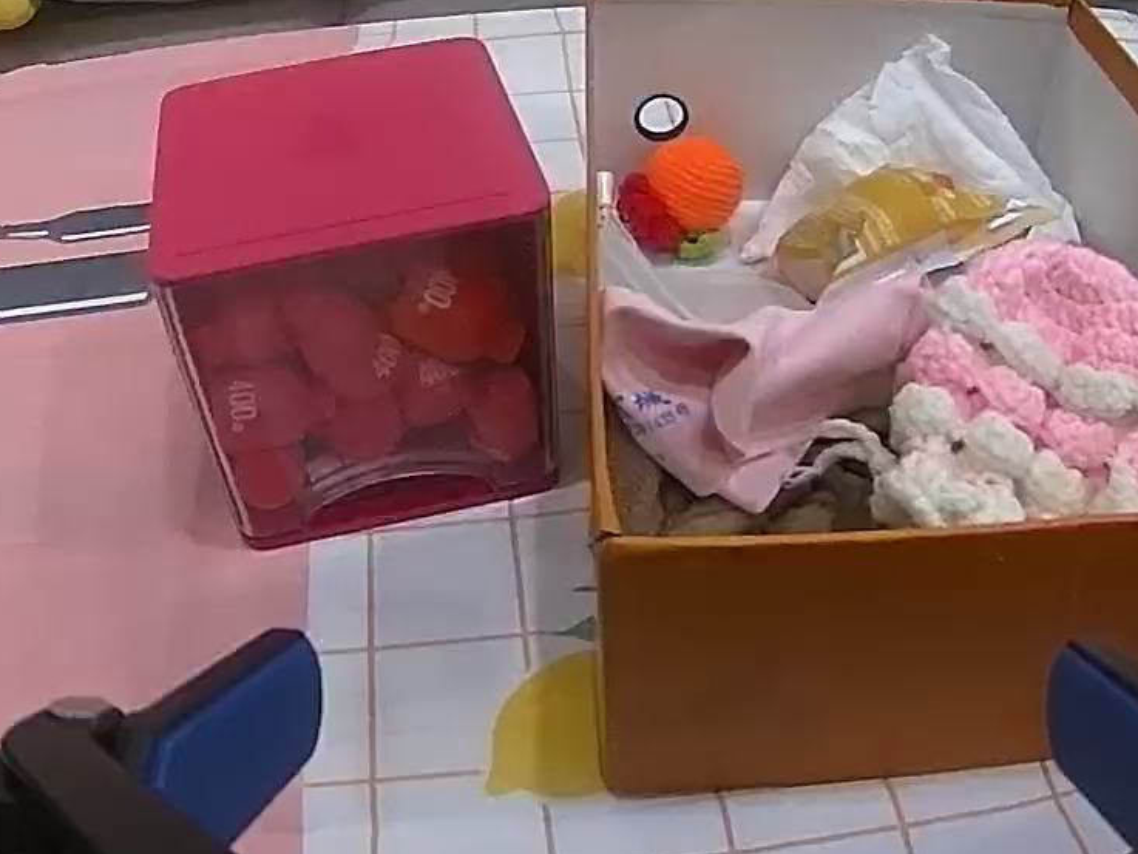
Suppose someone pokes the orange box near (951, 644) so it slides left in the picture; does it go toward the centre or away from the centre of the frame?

toward the centre

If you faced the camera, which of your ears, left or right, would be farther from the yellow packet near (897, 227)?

right

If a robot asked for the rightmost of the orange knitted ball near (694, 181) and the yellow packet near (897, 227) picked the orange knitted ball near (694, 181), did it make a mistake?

yes

